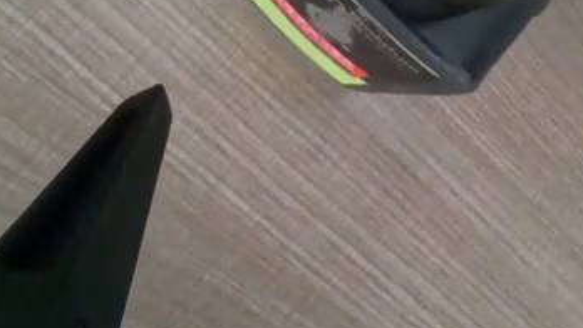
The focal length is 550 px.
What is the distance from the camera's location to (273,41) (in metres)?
0.207

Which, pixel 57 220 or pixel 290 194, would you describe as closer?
pixel 57 220

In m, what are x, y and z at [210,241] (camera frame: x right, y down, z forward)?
(-0.030, 0.029, 0.212)

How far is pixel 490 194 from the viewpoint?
0.234 metres

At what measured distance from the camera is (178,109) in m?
0.204

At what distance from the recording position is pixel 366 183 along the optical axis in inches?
8.71

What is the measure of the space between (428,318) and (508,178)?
0.230 feet

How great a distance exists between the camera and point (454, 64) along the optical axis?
0.116 meters

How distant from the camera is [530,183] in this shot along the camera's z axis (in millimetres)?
237

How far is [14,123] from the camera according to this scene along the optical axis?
7.64 inches

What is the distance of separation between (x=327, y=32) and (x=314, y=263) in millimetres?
101

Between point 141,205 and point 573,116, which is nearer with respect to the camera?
point 141,205

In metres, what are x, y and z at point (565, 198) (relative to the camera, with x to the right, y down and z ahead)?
(0.125, 0.016, 0.242)

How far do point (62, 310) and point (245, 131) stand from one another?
13.9 centimetres

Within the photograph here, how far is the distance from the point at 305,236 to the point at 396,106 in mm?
64

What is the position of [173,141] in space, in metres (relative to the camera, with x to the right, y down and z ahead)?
(-0.042, -0.009, 0.205)

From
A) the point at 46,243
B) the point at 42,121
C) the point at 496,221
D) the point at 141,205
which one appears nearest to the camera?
the point at 46,243

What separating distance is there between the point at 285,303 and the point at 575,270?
0.448ft

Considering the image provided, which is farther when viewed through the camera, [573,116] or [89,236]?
[573,116]

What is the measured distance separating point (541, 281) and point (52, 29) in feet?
0.741

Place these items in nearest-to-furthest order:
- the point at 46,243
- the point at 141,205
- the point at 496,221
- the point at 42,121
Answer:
1. the point at 46,243
2. the point at 141,205
3. the point at 42,121
4. the point at 496,221

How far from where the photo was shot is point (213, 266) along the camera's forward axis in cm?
21.3

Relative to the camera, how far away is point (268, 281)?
0.218 metres
